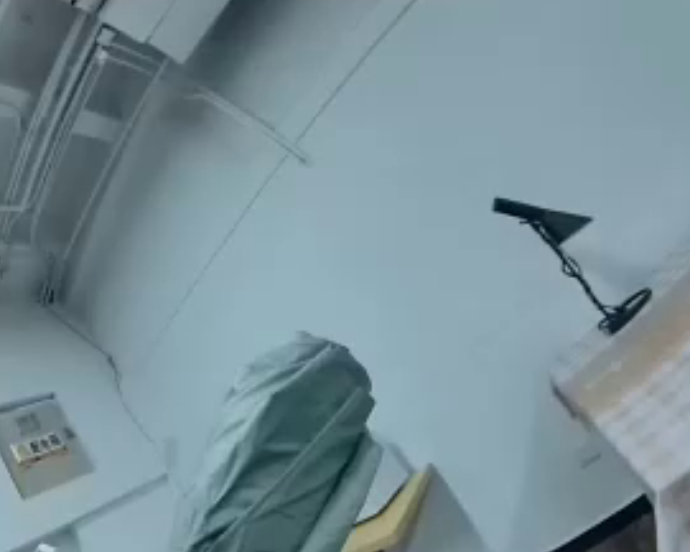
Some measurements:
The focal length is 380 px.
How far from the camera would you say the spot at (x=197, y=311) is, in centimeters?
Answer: Close to 197.2 centimeters.
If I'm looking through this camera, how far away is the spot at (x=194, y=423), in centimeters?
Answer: Roughly 194.4 centimeters from the viewpoint.
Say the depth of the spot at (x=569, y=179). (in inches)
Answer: Around 55.9 inches.
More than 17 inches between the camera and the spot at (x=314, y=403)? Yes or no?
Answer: No.
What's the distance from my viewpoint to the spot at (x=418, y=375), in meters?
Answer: About 1.569 meters from the camera.
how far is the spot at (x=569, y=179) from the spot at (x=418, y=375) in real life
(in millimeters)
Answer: Best guess: 941 millimeters.
